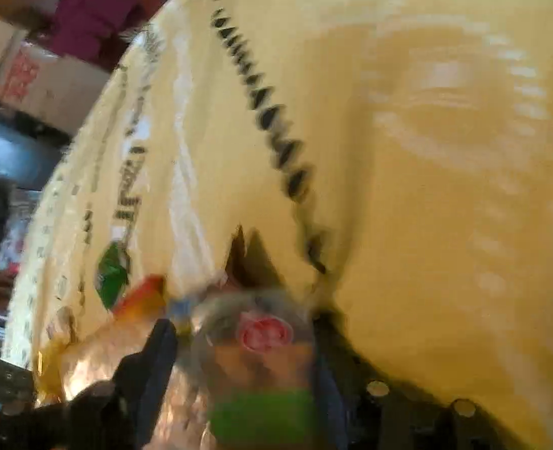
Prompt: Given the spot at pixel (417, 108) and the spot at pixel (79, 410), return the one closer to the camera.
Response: spot at pixel (79, 410)

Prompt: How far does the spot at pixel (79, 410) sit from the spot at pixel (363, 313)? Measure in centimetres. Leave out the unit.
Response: 8.4

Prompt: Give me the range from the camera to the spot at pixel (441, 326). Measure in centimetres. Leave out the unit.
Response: 7.4

